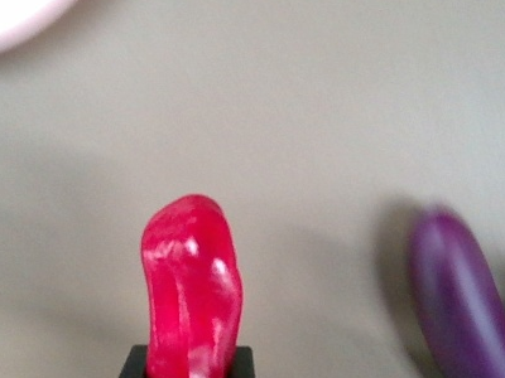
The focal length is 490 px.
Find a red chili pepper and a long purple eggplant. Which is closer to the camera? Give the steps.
Red chili pepper: pixel (187, 247), depth: about 12.2 cm
Long purple eggplant: pixel (467, 330), depth: about 23.2 cm
Compare the depths: 12.2 < 23.2
Closer to the camera: red chili pepper
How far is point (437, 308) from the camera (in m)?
0.235
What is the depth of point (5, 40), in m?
0.233
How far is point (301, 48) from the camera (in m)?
0.243
